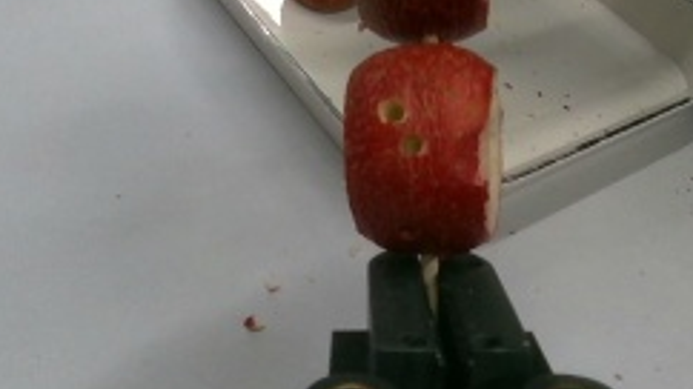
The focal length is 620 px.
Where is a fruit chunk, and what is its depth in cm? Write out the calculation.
Location: (422, 98)
Edge pixels: (422, 44), (422, 253)
Span in the image = 253 - 44 = 209 px
Actual span ≈ 2.9 cm
Distance from the camera = focal length × actual span / span in the image = 620 × 2.9 / 209 = 8.6 cm
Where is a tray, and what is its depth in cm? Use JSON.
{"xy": [608, 50], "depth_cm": 22.1}
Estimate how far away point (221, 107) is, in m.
0.176
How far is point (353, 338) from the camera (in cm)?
8.8
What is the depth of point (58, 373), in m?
0.125
